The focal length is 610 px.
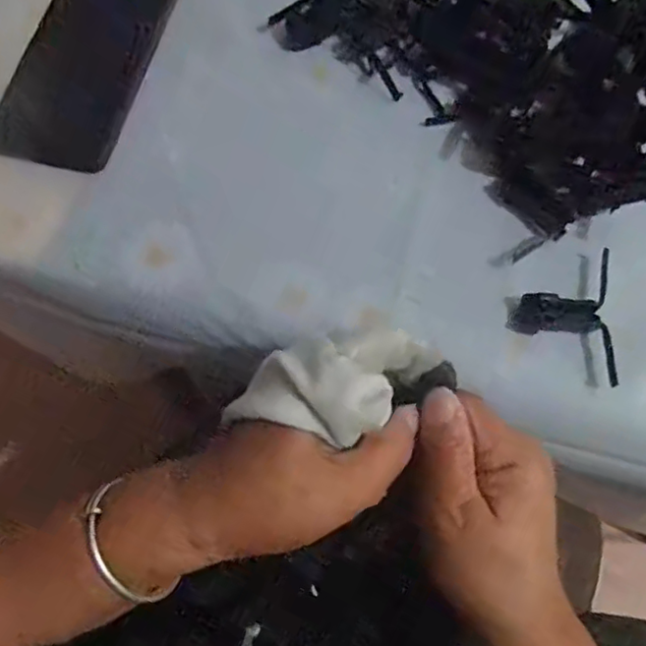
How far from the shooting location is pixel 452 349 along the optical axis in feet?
1.164

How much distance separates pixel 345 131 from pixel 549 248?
151 mm

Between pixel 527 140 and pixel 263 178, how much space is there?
0.169 metres

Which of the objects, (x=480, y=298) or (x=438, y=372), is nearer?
(x=438, y=372)

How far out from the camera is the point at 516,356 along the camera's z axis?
35.6 cm

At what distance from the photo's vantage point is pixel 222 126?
1.363 ft

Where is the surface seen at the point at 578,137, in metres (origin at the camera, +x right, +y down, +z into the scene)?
(0.158, -0.113, 0.402)

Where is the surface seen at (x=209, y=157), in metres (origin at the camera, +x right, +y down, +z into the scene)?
(-0.072, -0.102, 0.406)

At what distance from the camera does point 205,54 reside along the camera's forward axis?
1.440 feet

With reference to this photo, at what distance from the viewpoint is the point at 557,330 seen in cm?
36.3

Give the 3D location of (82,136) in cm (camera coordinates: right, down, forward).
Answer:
(-15.1, -11.4, 39.8)

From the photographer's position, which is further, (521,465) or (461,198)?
(461,198)

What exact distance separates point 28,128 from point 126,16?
0.351 feet

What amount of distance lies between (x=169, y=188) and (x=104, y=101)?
7.2 cm

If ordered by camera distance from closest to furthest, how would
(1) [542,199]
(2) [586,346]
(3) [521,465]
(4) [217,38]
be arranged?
(3) [521,465] → (2) [586,346] → (1) [542,199] → (4) [217,38]

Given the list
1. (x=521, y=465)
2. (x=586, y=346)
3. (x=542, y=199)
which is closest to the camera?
(x=521, y=465)

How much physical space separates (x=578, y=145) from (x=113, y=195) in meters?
0.290

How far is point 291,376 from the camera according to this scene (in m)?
0.241

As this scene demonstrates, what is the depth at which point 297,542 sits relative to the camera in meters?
0.246

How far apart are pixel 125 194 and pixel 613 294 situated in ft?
0.986

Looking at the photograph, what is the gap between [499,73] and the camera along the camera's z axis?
42.3 cm

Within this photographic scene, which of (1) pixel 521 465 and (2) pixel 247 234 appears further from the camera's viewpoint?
(2) pixel 247 234

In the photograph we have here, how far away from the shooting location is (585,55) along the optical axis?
41.8 centimetres
